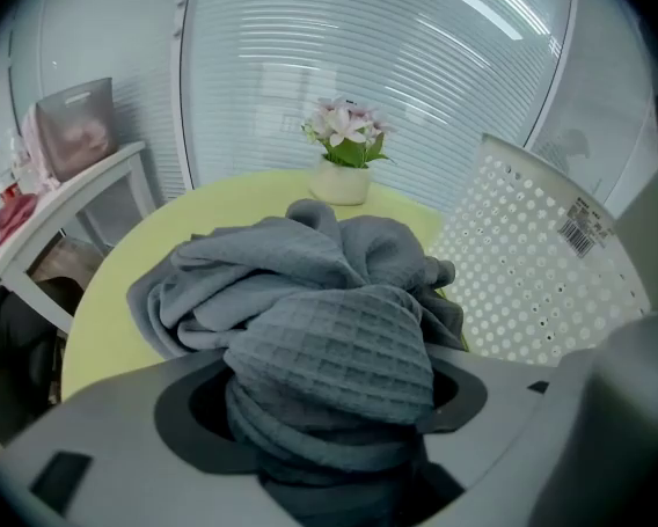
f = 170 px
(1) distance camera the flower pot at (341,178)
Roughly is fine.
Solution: 304 mm
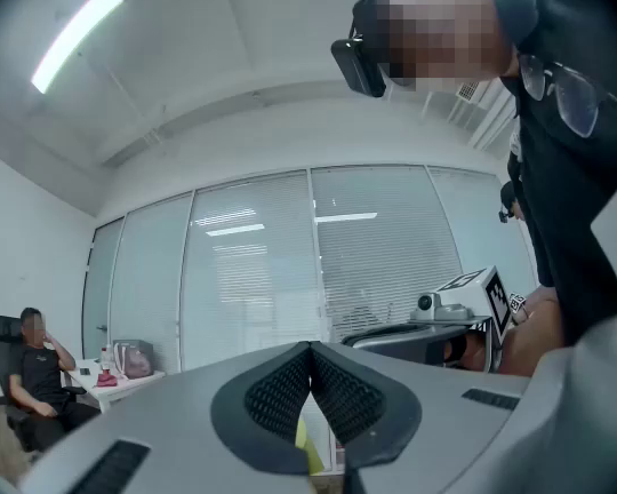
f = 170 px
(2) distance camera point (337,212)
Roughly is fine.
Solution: 1265 mm
